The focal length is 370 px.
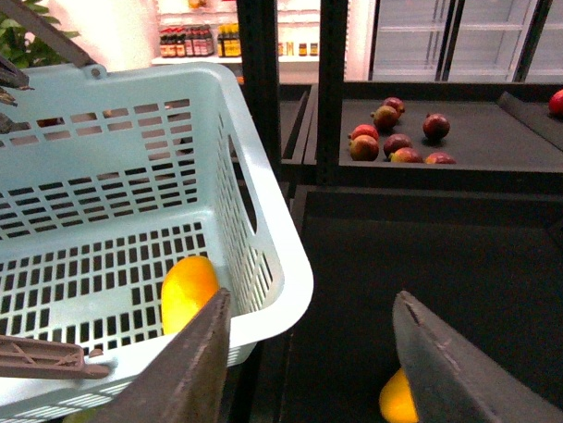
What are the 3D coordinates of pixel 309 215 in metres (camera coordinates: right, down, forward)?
(0.062, 0.009, 0.826)

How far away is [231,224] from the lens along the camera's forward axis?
1.197 feet

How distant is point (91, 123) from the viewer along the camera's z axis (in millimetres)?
371

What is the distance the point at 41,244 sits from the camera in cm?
44.7

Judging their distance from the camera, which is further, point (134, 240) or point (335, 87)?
point (335, 87)

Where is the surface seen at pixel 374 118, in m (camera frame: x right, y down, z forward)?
(0.288, -0.287, 1.140)

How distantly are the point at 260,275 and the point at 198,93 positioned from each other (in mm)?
215

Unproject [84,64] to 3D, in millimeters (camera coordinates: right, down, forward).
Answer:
(-180, -135, 338)

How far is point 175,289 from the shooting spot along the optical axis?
0.35m

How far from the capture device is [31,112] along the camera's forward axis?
345 mm

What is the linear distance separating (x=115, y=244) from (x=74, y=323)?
4.13 inches

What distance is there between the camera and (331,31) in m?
0.69

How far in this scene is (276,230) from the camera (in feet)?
0.80

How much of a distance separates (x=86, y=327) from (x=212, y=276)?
0.15m

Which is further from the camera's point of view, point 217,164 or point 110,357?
point 217,164

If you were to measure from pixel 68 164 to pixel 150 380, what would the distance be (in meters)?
0.39

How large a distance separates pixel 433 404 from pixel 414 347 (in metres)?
0.01

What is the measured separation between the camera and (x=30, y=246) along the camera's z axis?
0.44 meters

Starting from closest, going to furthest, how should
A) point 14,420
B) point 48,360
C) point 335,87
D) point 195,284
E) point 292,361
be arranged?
point 48,360 → point 14,420 → point 195,284 → point 292,361 → point 335,87

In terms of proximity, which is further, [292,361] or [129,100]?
[292,361]

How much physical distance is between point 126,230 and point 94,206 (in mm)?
48

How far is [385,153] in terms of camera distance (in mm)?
978

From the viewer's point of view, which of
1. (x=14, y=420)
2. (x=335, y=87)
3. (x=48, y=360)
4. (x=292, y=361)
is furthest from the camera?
(x=335, y=87)
